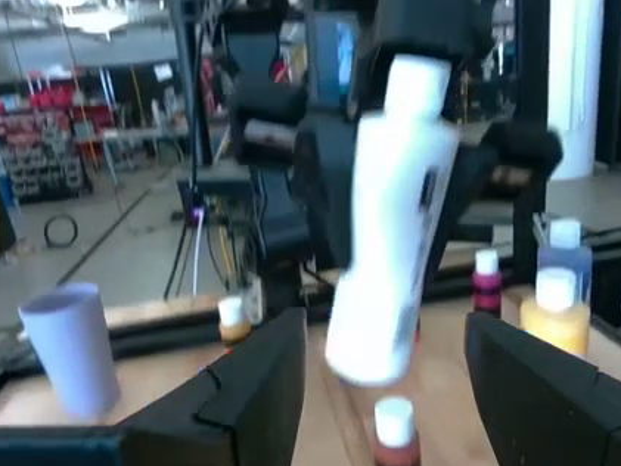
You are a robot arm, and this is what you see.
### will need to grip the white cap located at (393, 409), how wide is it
Approx. 1.0 inches.

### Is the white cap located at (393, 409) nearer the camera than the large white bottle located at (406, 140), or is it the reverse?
The large white bottle.

